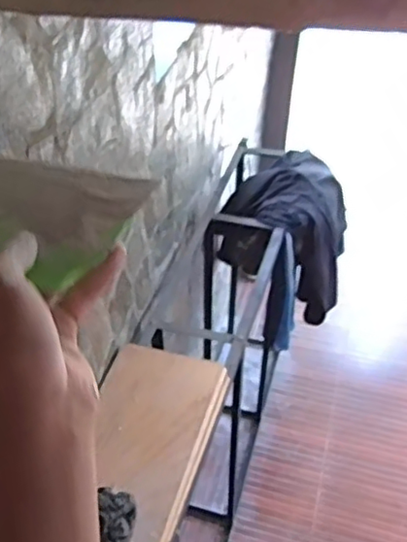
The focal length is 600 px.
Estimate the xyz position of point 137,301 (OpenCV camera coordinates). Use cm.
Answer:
(-21.3, 10.2, 184.5)

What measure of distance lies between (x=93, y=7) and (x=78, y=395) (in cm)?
20.0

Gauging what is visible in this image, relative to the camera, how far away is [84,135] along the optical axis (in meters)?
1.225

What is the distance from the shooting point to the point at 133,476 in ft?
4.470

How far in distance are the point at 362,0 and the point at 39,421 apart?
23.6 centimetres

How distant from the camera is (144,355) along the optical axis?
5.509ft

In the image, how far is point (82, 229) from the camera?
13.34 inches

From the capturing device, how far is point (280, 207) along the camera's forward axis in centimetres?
224.7

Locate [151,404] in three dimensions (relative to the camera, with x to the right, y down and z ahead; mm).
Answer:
(-143, 354, 1535)

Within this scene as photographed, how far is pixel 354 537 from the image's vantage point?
2.582 meters

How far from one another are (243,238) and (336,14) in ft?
6.775

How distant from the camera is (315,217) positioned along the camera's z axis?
2280 millimetres

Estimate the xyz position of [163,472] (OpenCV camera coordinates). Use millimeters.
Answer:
(-100, 489, 1397)

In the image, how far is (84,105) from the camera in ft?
3.957

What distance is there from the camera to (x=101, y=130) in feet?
4.286
